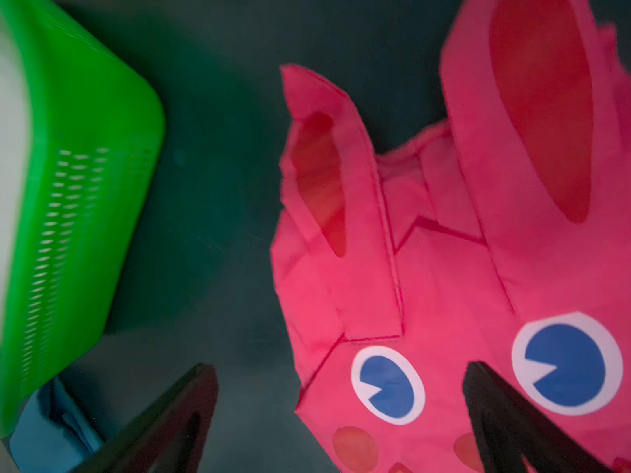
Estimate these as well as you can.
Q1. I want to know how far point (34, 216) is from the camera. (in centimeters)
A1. Roughly 16.6 centimeters from the viewpoint.

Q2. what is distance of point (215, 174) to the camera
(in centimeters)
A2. 22.6 centimeters.

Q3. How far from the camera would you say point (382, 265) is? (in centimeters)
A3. Somewhere near 15.2 centimeters.

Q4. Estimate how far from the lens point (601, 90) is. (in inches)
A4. Around 4.0 inches.

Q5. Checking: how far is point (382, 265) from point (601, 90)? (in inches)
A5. It's about 4.6 inches.

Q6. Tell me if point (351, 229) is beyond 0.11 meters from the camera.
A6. Yes

